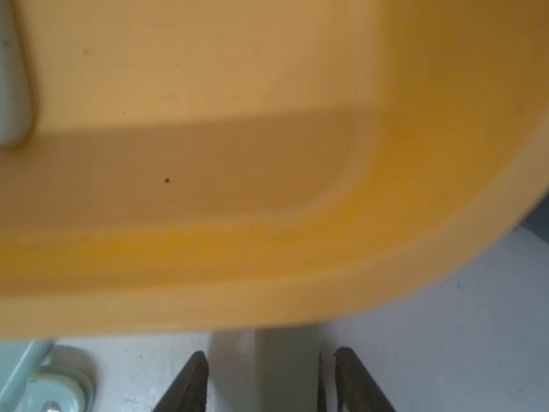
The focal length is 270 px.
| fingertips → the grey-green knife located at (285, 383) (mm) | 11 |
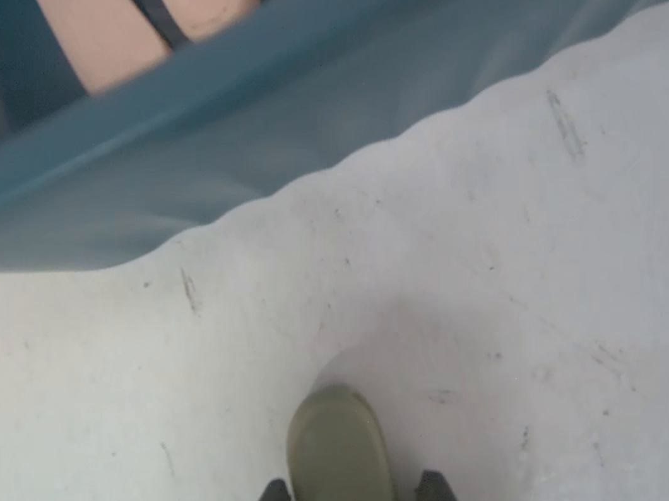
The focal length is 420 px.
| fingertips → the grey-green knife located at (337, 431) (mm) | 16 |
